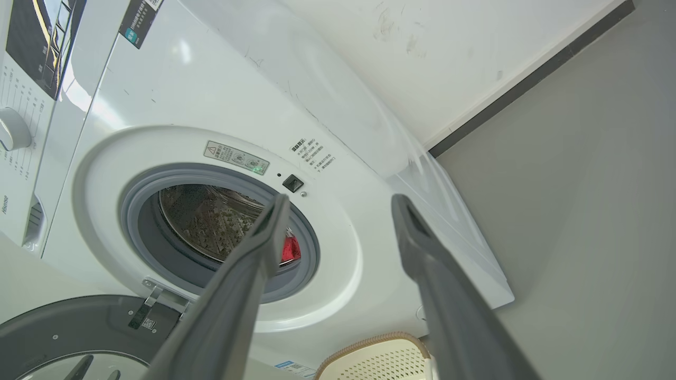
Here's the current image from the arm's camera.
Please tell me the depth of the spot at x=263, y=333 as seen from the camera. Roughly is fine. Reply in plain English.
The scene depth at the spot at x=263, y=333 is 59 cm.
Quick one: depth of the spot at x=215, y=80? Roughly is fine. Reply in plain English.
The spot at x=215, y=80 has a depth from the camera of 27 cm.
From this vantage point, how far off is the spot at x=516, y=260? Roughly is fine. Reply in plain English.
The z-distance from the camera to the spot at x=516, y=260 is 54 cm.
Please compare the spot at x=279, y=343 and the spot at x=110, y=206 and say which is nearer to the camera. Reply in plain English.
Between the spot at x=279, y=343 and the spot at x=110, y=206, the one closer to the camera is the spot at x=110, y=206.
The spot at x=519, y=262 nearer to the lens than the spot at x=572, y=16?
Yes.
